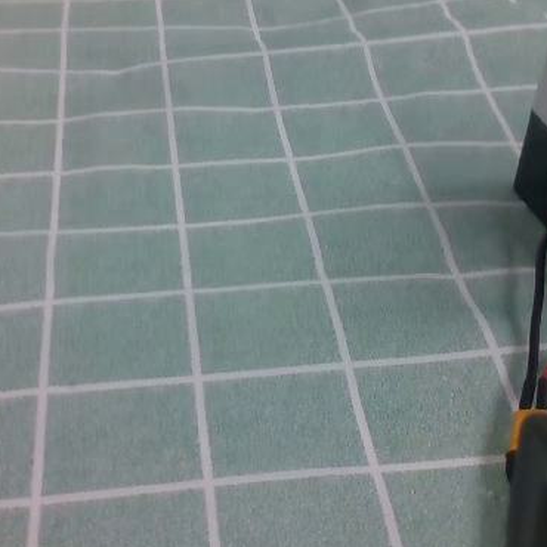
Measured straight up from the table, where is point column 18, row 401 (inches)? 0.0 inches
